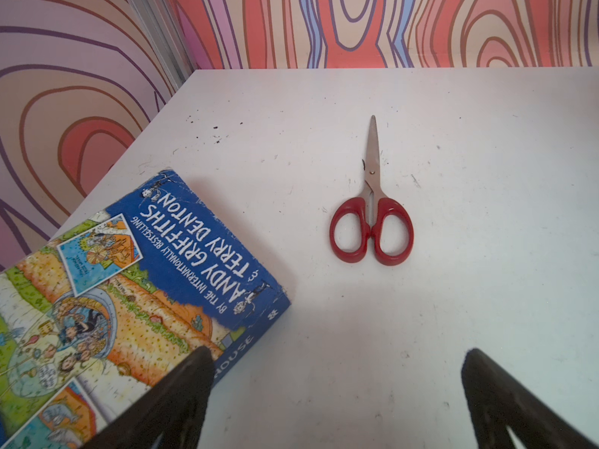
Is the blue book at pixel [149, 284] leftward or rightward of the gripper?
left
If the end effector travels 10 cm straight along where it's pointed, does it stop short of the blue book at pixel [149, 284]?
no
